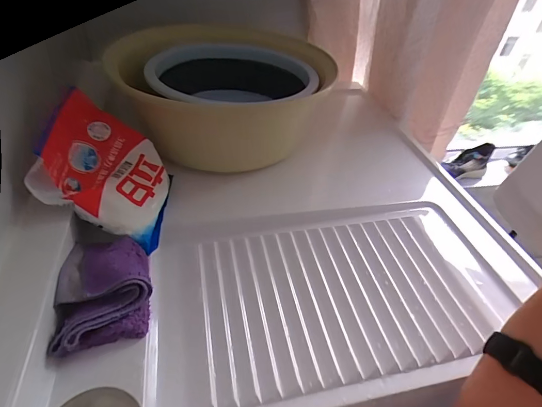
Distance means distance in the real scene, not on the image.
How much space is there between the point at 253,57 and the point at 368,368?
0.581 meters

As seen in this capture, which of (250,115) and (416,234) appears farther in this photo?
(416,234)

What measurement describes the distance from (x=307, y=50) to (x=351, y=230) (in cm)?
40.7

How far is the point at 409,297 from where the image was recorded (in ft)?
1.419

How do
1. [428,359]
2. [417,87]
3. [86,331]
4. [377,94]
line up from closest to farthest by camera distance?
[86,331]
[428,359]
[417,87]
[377,94]

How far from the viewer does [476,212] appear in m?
0.534

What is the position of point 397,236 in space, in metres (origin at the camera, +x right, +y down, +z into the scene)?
(0.187, 0.049, 0.514)

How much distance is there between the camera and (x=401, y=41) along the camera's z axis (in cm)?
66.1

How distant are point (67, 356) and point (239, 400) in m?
0.167

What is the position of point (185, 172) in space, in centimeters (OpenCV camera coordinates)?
(-13.6, -4.9, 55.7)

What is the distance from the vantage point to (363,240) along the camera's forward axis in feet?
1.635

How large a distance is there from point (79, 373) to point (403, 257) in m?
0.401

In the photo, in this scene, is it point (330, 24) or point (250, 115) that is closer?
point (250, 115)

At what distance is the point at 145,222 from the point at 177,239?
0.057 metres

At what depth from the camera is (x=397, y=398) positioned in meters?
0.358

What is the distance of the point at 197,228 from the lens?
0.494m

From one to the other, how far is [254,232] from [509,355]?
1.047 ft

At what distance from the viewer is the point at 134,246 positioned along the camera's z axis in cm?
41.2

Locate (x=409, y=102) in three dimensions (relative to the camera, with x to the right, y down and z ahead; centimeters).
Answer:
(28.4, -20.7, 71.7)

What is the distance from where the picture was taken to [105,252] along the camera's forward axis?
0.384m

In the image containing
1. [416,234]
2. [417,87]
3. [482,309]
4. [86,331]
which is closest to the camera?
[86,331]

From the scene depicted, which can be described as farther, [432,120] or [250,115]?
[432,120]

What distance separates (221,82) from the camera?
704mm
